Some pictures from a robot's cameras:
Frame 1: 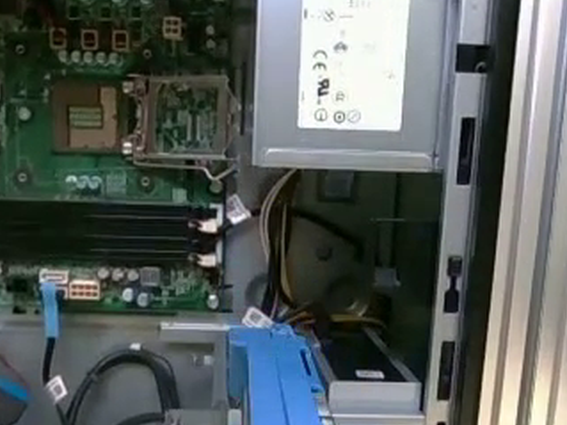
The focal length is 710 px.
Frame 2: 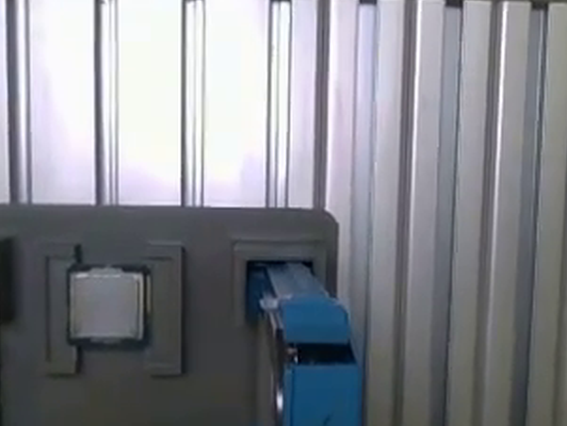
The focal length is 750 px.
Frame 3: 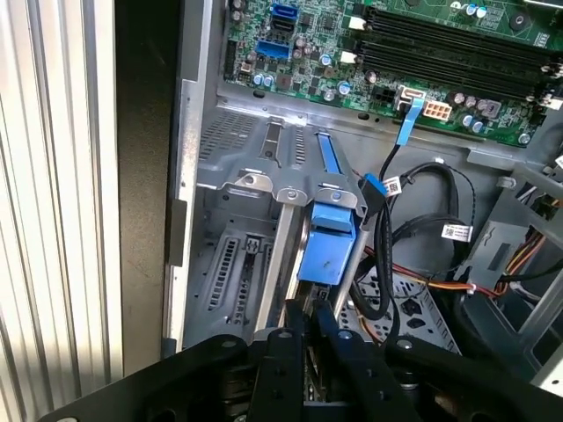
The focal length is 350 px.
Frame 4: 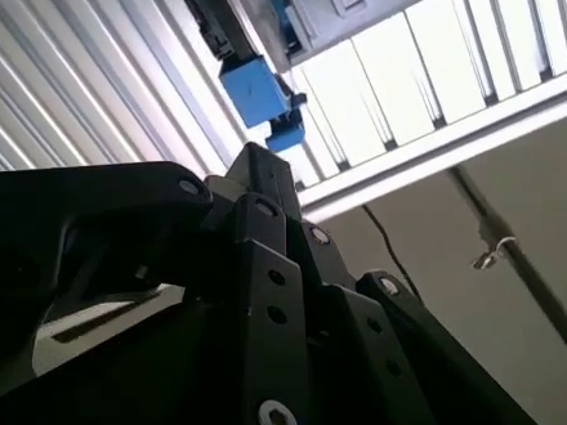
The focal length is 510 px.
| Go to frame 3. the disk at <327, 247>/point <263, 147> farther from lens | point <263, 147> |
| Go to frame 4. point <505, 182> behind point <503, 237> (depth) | 49 centimeters |
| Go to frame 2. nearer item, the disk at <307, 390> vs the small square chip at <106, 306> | the disk |
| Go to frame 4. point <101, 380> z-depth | 7 centimeters |
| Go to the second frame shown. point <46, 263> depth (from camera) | 32 centimeters |
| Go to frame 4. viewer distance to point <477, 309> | 107 centimeters |
